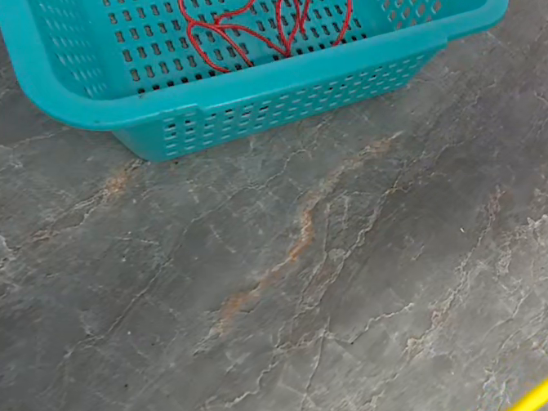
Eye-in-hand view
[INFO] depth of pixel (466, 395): 32.1 cm
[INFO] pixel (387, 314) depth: 34.0 cm
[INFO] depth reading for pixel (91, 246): 35.4 cm
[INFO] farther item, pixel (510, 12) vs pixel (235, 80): Pixel (510, 12)
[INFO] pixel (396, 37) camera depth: 29.3 cm
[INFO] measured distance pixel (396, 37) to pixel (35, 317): 23.5 cm
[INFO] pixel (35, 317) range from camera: 33.8 cm
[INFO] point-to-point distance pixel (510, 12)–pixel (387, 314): 28.5 cm
